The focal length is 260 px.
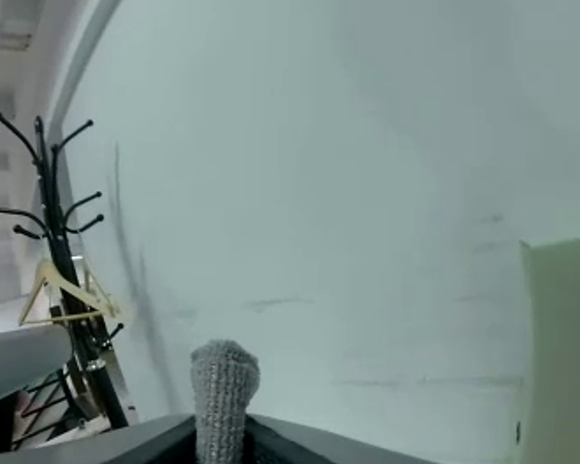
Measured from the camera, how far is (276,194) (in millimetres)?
452

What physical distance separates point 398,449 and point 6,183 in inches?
207.54

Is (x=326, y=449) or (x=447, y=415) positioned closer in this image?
(x=326, y=449)

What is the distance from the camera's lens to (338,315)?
40.7cm

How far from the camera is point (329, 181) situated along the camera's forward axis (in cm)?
40.5

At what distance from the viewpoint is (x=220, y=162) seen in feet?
1.681

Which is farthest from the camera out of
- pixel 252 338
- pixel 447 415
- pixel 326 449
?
pixel 252 338

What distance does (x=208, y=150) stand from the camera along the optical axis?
1.731ft

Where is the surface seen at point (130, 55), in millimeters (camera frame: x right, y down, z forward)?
(-429, -555, 658)

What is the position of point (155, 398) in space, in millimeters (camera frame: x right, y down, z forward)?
(-497, 634, 799)

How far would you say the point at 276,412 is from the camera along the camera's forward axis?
481 millimetres

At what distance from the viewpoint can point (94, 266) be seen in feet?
3.194

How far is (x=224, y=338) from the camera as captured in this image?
1.800ft

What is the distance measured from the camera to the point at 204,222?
0.550 meters

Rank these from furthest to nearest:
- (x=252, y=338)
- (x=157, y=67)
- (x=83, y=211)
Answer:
(x=83, y=211) → (x=157, y=67) → (x=252, y=338)

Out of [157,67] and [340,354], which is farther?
[157,67]

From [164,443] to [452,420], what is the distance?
1.397ft

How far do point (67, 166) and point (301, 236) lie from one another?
1331mm

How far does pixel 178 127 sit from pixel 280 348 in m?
0.527

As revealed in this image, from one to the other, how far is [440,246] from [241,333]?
0.392 meters

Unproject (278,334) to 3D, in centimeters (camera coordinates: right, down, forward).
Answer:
(-1.6, 18.8, 46.9)

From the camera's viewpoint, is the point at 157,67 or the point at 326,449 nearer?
the point at 326,449

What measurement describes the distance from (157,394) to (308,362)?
72.7 centimetres
